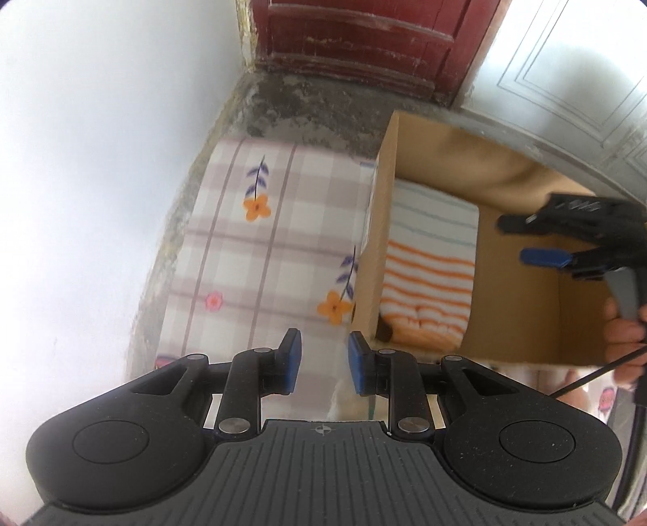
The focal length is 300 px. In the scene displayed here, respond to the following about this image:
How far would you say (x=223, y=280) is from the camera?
313mm

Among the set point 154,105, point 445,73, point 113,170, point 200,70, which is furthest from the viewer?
point 445,73

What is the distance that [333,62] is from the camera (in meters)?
0.95

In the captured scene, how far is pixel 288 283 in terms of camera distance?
317 millimetres

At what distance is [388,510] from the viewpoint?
1.49 inches

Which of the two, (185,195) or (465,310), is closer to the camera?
(465,310)

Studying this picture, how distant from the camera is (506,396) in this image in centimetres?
6.6

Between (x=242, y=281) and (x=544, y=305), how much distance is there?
0.39 metres

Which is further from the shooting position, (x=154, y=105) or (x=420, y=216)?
(x=154, y=105)

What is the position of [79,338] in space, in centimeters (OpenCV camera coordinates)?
(-49.5, 14.1, 44.5)

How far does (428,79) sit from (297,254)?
3.322ft

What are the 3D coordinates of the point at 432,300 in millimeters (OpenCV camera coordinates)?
(110, 33, 301)

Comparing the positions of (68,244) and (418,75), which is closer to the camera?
(68,244)

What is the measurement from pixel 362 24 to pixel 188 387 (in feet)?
3.67

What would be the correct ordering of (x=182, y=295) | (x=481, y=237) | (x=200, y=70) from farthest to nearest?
(x=200, y=70), (x=481, y=237), (x=182, y=295)

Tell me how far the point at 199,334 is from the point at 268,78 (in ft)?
3.56

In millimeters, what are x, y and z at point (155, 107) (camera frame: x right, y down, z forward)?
(-401, -380, 559)

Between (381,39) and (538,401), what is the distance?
1.13m

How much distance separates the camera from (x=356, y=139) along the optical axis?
0.94 meters

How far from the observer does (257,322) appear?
303mm

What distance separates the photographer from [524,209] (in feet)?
1.17

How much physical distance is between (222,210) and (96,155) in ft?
1.15

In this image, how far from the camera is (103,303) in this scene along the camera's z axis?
0.53 m
